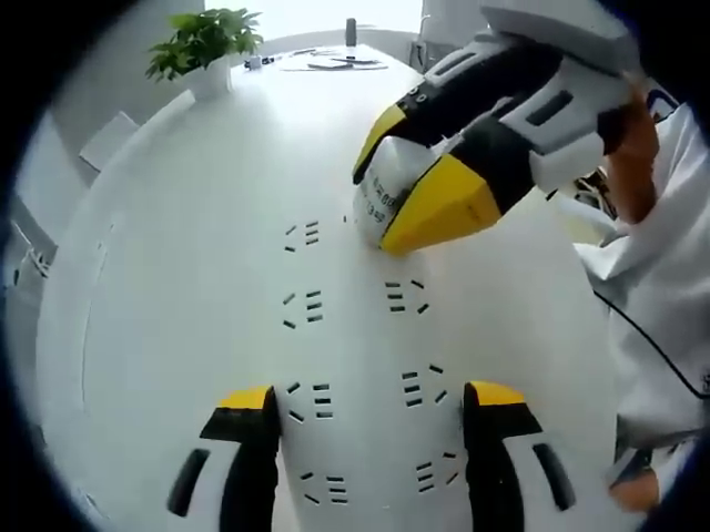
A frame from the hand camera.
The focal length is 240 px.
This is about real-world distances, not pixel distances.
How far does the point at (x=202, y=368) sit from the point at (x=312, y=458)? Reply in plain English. About 3.9 inches apart.
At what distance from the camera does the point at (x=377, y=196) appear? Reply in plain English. Roughly 4.3 inches.
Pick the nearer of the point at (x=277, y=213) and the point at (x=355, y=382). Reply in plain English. It looks like the point at (x=355, y=382) is nearer.
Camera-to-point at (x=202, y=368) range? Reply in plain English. About 4.9 inches.
